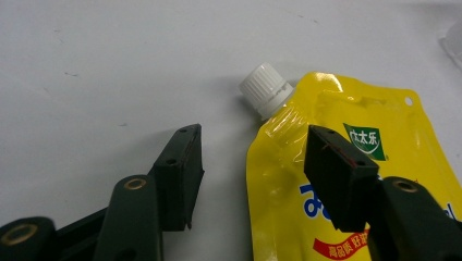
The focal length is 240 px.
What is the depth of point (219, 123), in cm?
12.3
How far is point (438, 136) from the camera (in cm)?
18.7
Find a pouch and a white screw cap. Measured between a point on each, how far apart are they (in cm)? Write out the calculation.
Pouch: pixel (282, 207), depth ≈ 10.0 cm
White screw cap: pixel (265, 89), depth ≈ 11.7 cm
Difference in the image plane ≈ 5.3 cm
Depth difference = 11.7 - 10.0 = 1.7 cm
Total distance = √(difference in the image plane² + depth difference²) = √(5.3² + 1.7²) = 5.6 cm
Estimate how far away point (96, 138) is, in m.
0.10
